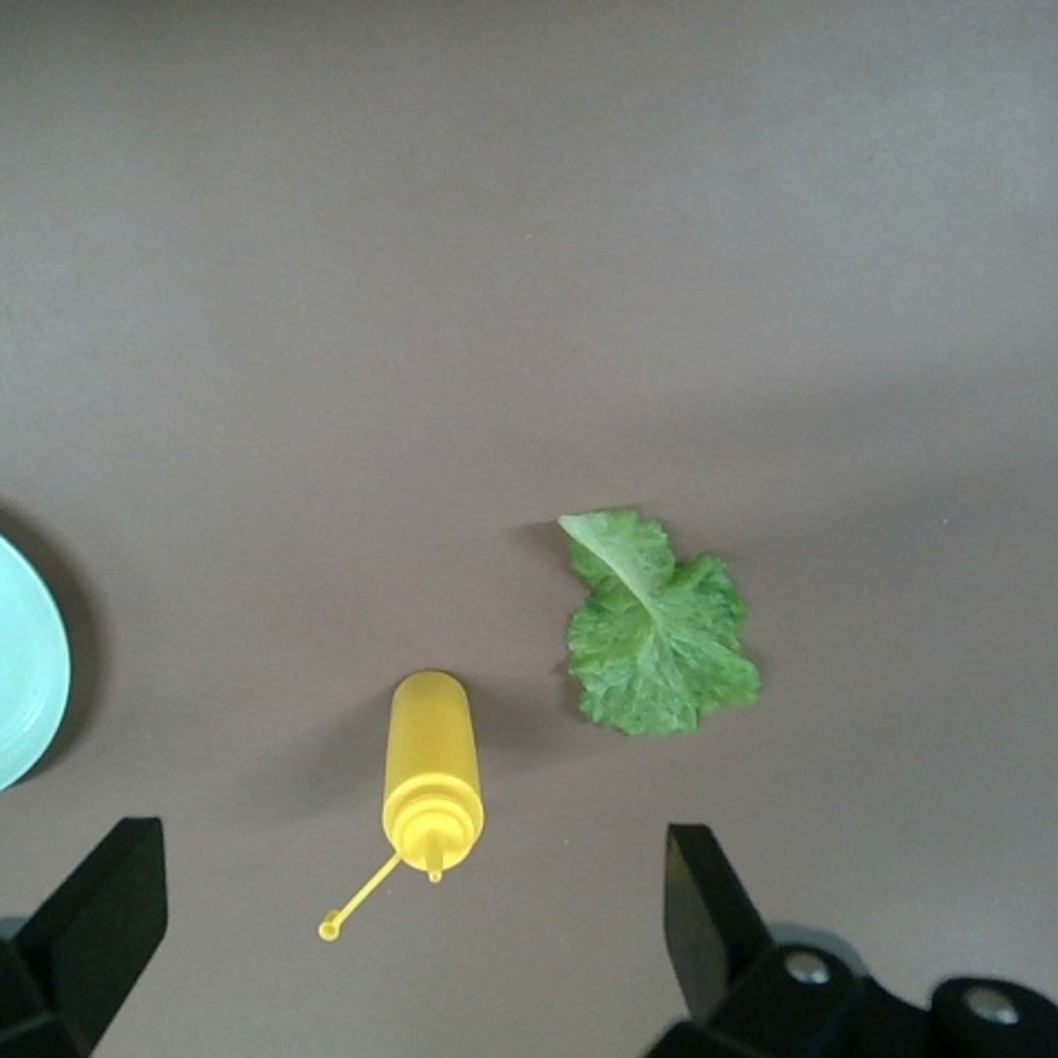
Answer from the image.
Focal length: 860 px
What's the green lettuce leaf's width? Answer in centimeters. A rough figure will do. About 11 centimeters.
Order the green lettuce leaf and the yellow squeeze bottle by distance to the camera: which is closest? The yellow squeeze bottle.
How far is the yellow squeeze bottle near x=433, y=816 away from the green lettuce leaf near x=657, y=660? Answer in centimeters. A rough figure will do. About 19 centimeters.
